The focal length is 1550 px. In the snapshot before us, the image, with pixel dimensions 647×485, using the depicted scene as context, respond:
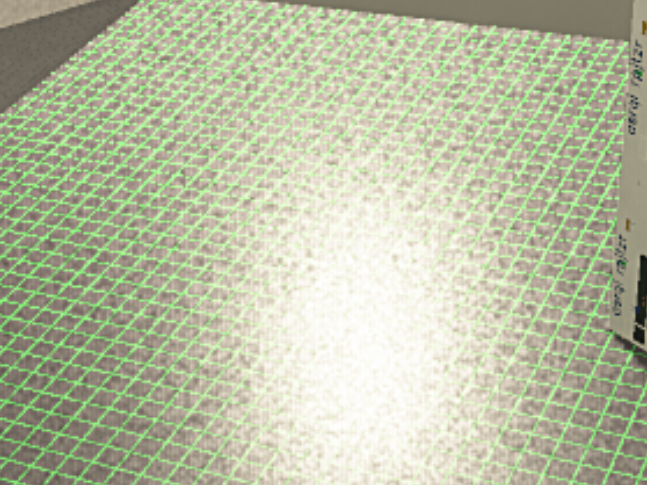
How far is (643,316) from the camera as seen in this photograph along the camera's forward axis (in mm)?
785

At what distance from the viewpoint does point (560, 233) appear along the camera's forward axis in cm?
89.4

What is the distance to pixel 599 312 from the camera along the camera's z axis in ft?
2.706

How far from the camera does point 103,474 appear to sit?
2.379 feet

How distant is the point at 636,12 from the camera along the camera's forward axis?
2.362ft

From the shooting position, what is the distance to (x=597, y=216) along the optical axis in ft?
2.976
